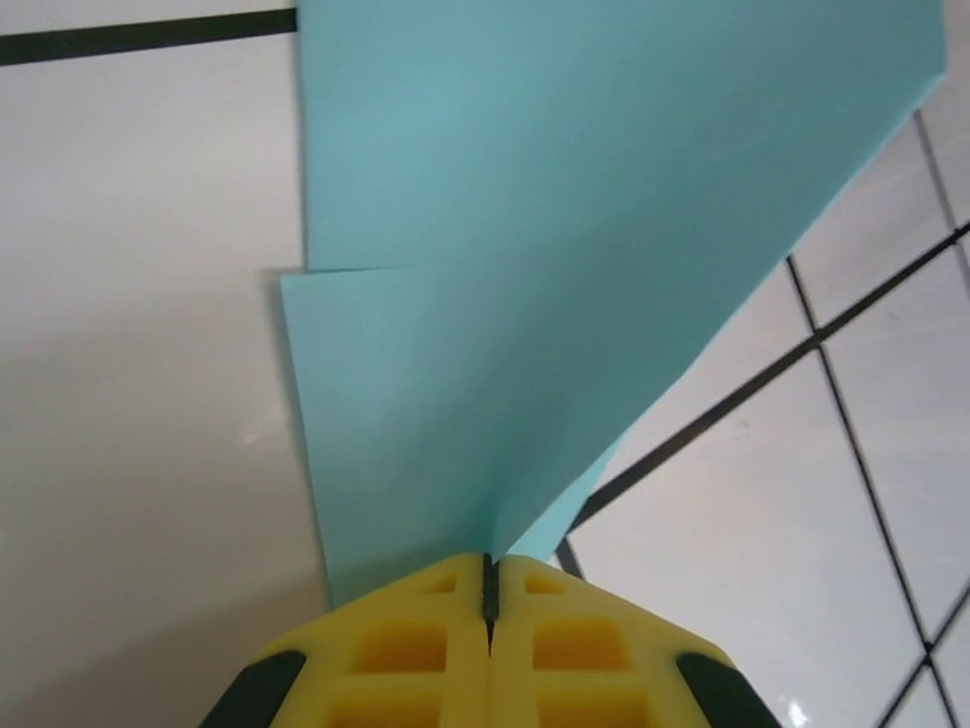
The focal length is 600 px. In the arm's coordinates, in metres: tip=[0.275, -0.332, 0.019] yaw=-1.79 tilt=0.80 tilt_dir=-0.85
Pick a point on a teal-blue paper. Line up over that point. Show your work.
Teal-blue paper: at (570, 181)
Spot straight below the gripper: (457, 574)
Offset right in the picture ≈ 0.025 m
Offset up in the picture ≈ 0.077 m
Picture right, in the arm's axes = (cos(yaw), sin(yaw)) = (cos(-1.79), sin(-1.79)) = (-0.217, -0.976)
Picture up, in the arm's axes = (-sin(yaw), cos(yaw)) = (0.976, -0.217)
Move = offset right × picture right + offset up × picture up = 0.025 × (-0.217, -0.976) + 0.077 × (0.976, -0.217) = (0.070, -0.041) m
Goal = tip + move = (0.275, -0.332) + (0.070, -0.041) = (0.345, -0.373) m
Length of the move = √(0.070² + (-0.041)²) = 0.081 m
Lined up already (within 0.02 m)? 0.081 ≥ 0.02, so no
